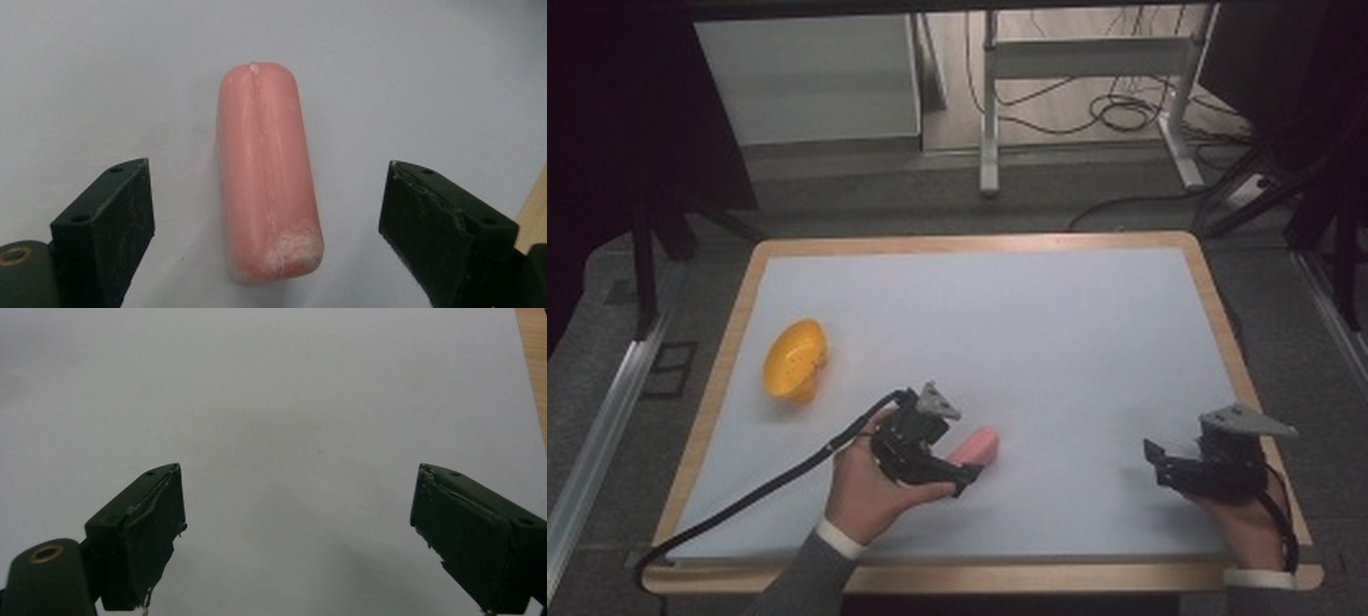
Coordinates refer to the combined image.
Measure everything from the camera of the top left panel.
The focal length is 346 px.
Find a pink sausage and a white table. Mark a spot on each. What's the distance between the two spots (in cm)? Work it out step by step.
Pink sausage: at (267, 170), depth ≈ 11.5 cm
White table: at (29, 78), depth ≈ 17.3 cm
Offset in the image plane ≈ 12.7 cm
Depth offset = 17.3 − 11.5 = 5.8 cm
Straight-line distance = √(offset in the image plane² + depth offset²) = √(12.7² + 5.8²) = 14.0 cm
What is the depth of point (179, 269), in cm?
15.4
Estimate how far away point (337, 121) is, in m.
0.184
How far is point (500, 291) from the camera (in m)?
0.074
